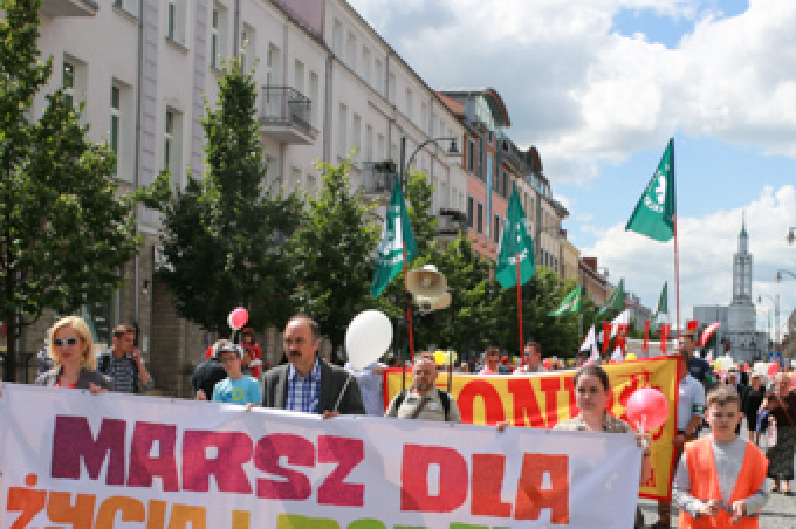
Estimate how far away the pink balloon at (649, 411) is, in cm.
674.2
